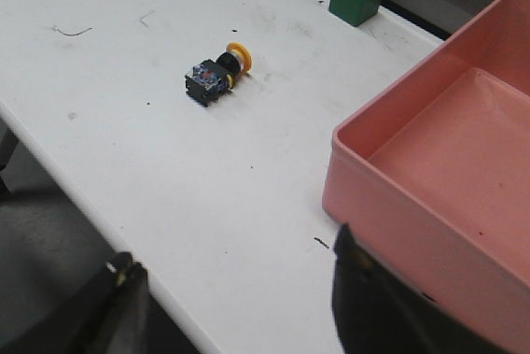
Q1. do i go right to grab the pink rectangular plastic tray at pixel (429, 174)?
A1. Yes.

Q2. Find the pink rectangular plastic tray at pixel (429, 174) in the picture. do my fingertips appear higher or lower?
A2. Lower.

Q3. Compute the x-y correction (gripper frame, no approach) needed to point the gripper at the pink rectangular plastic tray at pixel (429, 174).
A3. Right 0.194 metres and down 0.107 metres.

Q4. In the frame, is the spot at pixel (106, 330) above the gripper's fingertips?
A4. No.

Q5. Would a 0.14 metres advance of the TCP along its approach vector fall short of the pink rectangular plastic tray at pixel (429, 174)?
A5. Yes.

